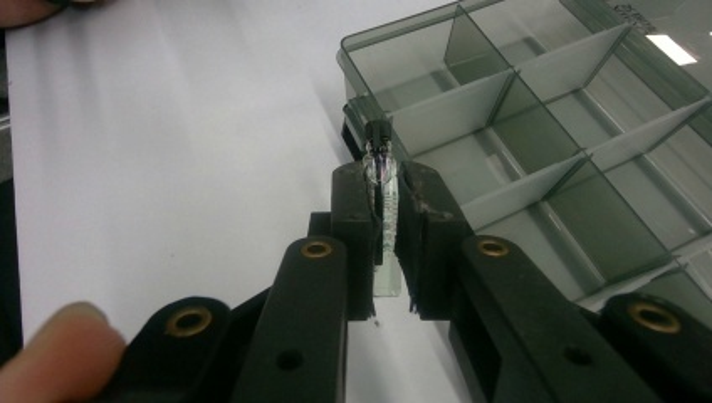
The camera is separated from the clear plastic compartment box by 149 mm.
